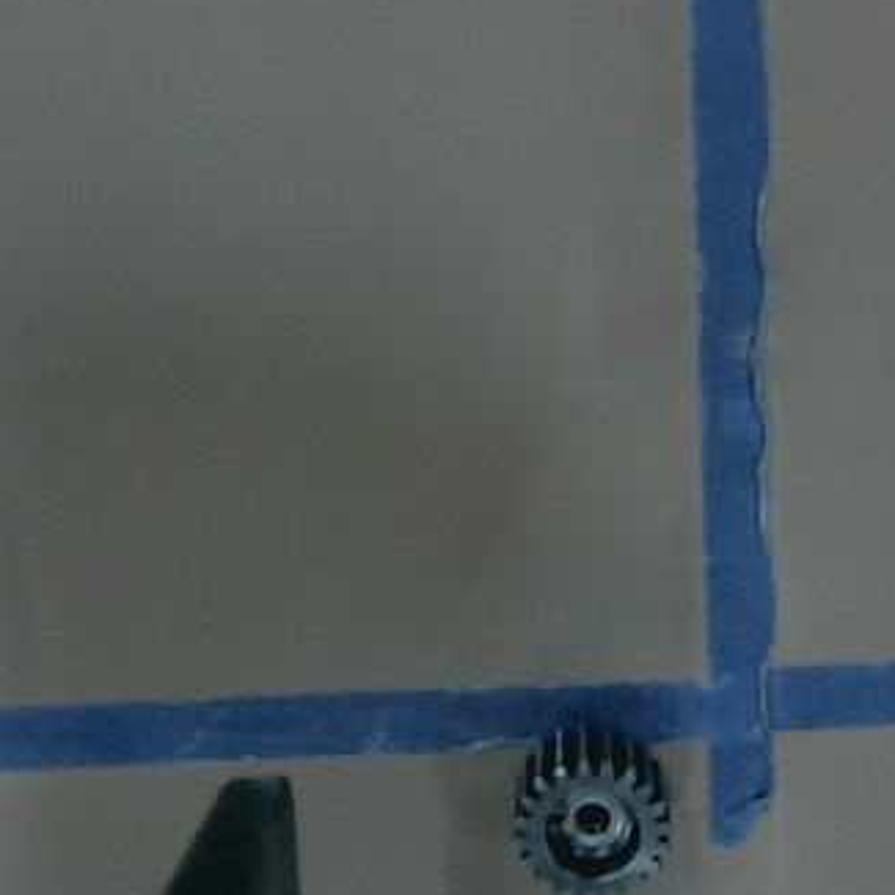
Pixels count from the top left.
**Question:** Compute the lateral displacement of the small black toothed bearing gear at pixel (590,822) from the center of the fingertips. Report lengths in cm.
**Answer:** Left by 1.1 cm.

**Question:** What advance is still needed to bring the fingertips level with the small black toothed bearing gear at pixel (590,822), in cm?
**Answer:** 1.9 cm.

